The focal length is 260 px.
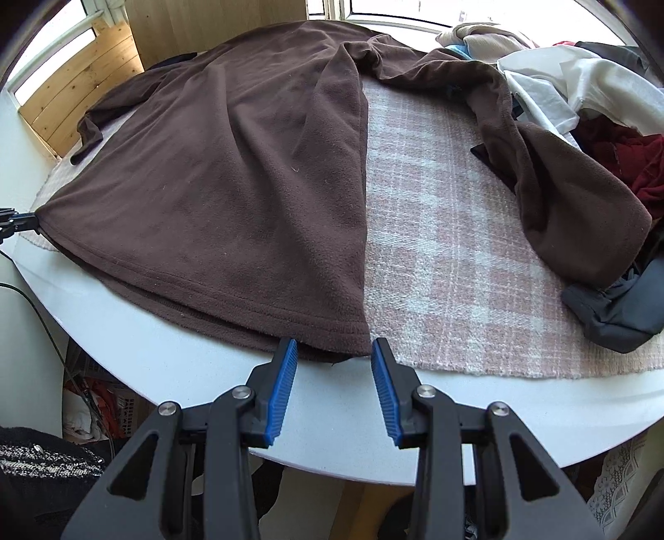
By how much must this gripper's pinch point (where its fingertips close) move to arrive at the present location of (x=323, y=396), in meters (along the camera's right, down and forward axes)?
(-0.006, 0.031, 0.005)

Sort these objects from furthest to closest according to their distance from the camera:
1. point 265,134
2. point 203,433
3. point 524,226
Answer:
1. point 265,134
2. point 524,226
3. point 203,433

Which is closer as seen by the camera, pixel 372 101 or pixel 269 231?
pixel 269 231

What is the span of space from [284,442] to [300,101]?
276mm

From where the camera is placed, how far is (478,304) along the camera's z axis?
0.466 feet

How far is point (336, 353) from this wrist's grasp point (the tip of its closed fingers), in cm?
1.1

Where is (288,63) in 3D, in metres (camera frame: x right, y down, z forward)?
(-0.060, -0.290, 0.253)

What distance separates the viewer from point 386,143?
0.196 metres

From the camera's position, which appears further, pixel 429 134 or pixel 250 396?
pixel 429 134

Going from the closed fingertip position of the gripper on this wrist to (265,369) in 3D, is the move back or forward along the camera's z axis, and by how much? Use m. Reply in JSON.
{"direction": "back", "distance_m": 0.040}

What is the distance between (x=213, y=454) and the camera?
0.155 ft

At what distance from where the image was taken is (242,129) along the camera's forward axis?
19.4 cm

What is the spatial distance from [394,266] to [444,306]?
0.040 metres

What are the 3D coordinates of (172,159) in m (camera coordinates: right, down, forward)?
(-0.157, -0.115, 0.195)

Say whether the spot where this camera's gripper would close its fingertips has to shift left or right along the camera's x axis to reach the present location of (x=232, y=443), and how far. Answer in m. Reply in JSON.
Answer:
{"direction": "left", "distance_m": 0.027}

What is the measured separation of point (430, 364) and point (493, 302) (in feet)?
0.197

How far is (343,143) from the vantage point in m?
0.160

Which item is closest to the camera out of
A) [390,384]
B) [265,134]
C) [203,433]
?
[203,433]

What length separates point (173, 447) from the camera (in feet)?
0.161

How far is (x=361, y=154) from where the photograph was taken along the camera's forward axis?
0.564ft

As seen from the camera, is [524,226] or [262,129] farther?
[262,129]

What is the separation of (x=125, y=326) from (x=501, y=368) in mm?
274

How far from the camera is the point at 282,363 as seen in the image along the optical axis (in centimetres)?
9.4

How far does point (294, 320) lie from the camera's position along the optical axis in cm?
13.6

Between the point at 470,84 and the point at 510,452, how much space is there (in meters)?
0.279

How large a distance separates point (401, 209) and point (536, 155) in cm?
11.9

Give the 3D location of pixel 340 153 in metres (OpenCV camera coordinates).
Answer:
(0.005, -0.083, 0.158)
